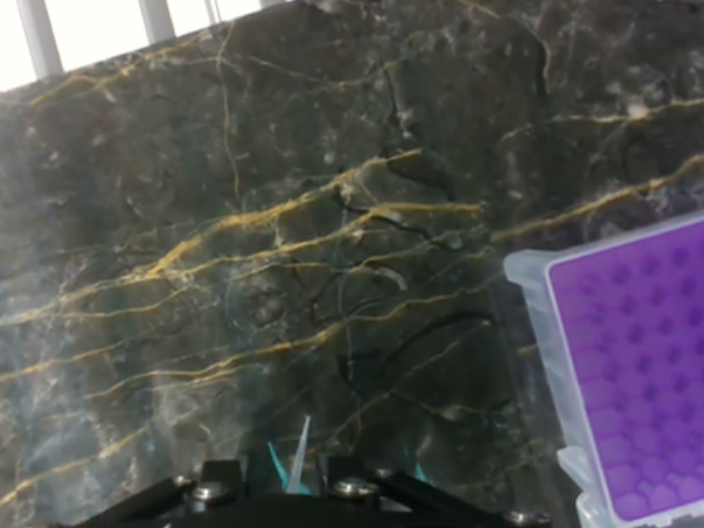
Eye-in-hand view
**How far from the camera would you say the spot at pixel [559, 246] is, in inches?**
Depth: 10.2in.

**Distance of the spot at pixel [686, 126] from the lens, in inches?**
Depth: 10.2in.

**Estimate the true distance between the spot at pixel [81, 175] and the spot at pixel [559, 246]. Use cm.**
Looks like 16.3cm.

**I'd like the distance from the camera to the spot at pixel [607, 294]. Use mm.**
The spot at pixel [607, 294] sits about 216mm away.

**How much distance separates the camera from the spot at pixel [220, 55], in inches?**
I'd say 9.6in.

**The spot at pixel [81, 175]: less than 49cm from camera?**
Yes

